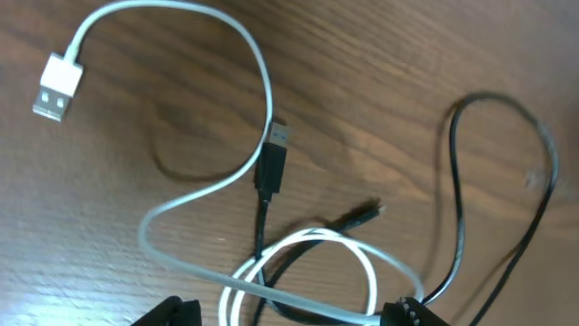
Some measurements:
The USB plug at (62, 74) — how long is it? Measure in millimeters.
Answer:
27 millimeters
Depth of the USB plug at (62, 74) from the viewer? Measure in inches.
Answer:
6.4 inches
